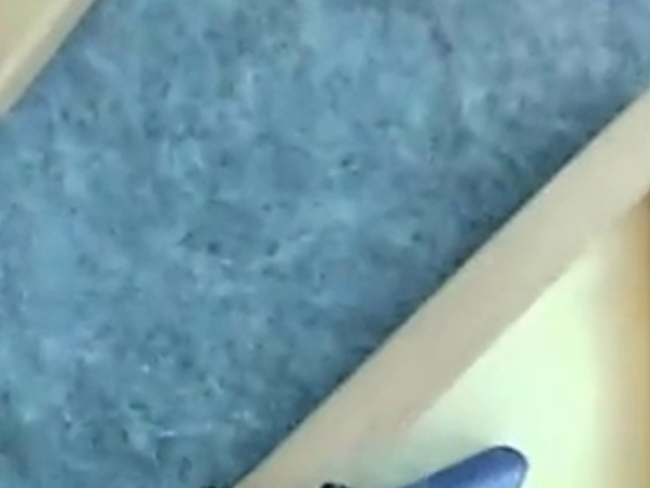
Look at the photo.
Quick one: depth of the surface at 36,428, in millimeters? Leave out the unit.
141
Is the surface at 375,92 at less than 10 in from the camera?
yes
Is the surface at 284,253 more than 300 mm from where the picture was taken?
no
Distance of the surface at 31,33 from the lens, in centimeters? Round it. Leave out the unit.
14
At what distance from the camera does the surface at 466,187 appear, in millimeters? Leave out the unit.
152
